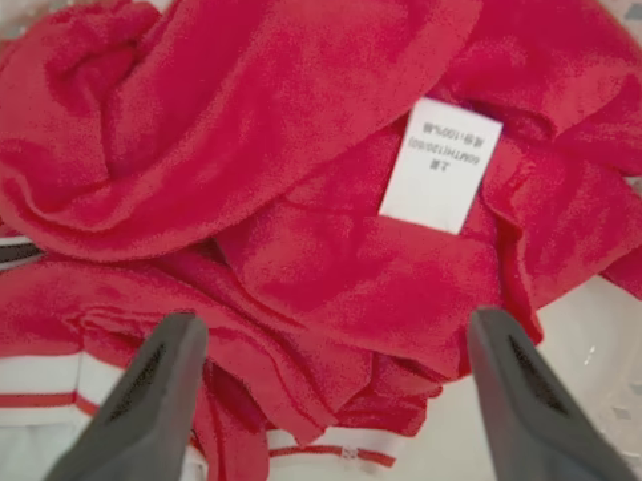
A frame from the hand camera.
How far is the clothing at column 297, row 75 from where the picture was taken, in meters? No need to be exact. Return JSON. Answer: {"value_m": 0.16}
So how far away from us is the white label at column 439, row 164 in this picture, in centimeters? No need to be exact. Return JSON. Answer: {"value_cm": 18}
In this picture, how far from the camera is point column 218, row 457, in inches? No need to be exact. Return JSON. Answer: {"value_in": 7}
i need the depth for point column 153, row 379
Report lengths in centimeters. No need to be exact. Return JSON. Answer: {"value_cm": 9}
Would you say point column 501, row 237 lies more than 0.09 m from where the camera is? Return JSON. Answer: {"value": true}
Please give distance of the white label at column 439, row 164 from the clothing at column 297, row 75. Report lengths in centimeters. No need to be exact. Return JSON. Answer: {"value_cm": 5}
